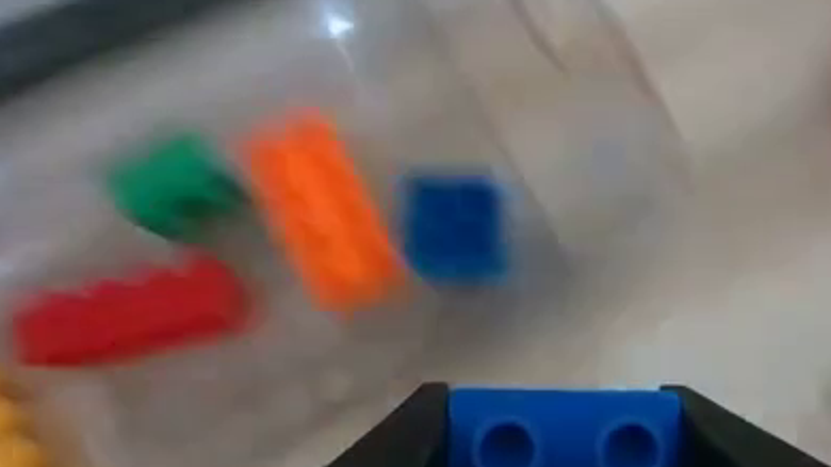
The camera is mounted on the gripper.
Query: If you ran a tape measure from the lens to each object, which of the small blue block at 563,457 or the orange block at 307,188 would give the smaller reading?
Result: The small blue block
Query: From the middle of the image, which direction, left or right, should a sideways sweep go so that it reaches the border having never met the green block at 171,186?
Result: Right
Query: If this photo were mirrored by mistake, on which side of the small blue block at 563,457 would the orange block at 307,188 appear, right or left?
Result: Right
Query: To tow the small blue block at 563,457 farther from the green block at 171,186, which way should the robot drag it, right or left?
Result: Right
Query: Suppose a laser rangefinder on the camera measures both. Which reflection returns later, the orange block at 307,188 or the small blue block at 563,457?
Result: The orange block
